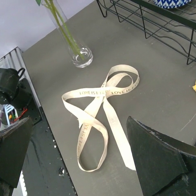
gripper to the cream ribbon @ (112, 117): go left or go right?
right
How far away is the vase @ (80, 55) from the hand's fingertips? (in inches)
14.2 inches
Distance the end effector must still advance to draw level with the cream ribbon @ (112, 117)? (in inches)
5.7 inches
